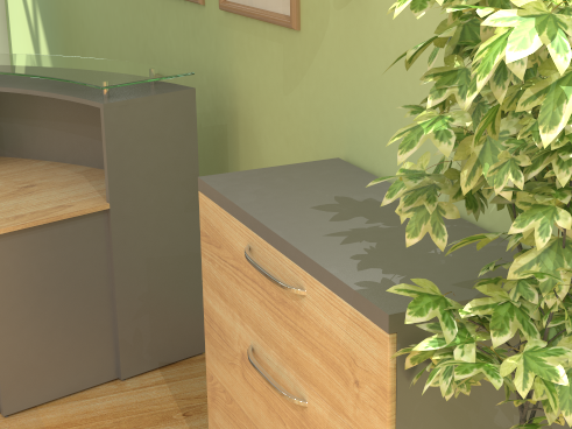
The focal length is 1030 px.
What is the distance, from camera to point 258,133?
3837mm

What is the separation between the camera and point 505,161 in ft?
5.20

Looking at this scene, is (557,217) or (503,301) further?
(503,301)

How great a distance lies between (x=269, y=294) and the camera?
264cm

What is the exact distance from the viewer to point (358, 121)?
10.2ft

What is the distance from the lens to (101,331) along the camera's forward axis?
12.5ft

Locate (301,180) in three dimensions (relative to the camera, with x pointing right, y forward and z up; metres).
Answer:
(0.04, 2.98, 0.10)

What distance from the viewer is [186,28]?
441cm

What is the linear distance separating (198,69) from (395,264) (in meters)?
2.23

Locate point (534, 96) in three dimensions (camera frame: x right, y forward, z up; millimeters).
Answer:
(331, 1417, 159)

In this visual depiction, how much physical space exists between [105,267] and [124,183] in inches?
12.7

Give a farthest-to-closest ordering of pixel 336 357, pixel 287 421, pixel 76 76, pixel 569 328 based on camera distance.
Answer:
pixel 76 76 → pixel 287 421 → pixel 336 357 → pixel 569 328

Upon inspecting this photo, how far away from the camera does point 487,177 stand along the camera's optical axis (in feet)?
5.45

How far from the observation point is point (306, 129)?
3439 millimetres

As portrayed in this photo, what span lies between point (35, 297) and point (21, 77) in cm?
101

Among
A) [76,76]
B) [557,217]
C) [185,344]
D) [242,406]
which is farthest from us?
[185,344]

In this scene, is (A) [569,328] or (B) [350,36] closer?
(A) [569,328]

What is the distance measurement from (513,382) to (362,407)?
0.51 m

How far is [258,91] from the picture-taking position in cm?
378

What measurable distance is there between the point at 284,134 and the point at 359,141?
0.55 metres

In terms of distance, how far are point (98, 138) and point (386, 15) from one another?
162 cm

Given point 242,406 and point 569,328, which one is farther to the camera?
point 242,406

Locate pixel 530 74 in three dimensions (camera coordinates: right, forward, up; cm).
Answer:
(40, 175, 23)
